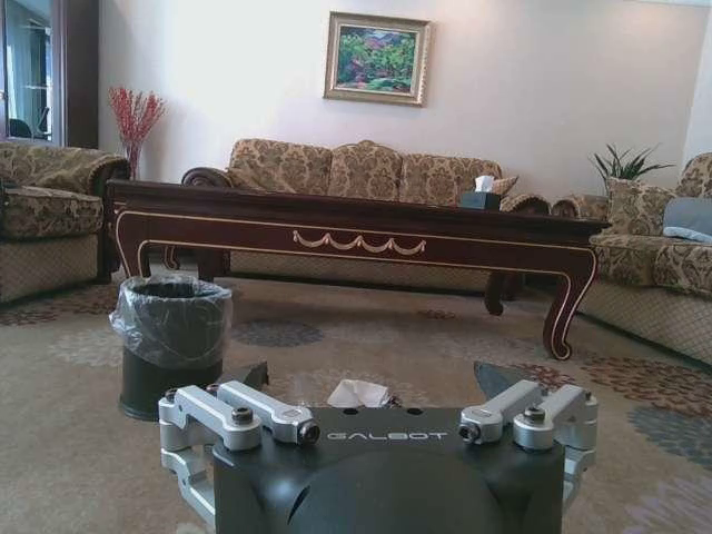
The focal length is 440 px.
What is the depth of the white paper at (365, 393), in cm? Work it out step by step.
Physical size: about 13.3 cm
Edges: (332, 393), (387, 393)
Apparent size = 387 - 332 = 55 px
Distance from the camera = focal length * physical size / apparent size = 440 * 13.3 / 55 = 106.4 cm
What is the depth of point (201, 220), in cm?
145.0
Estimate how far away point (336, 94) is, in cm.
340.3
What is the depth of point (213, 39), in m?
3.35
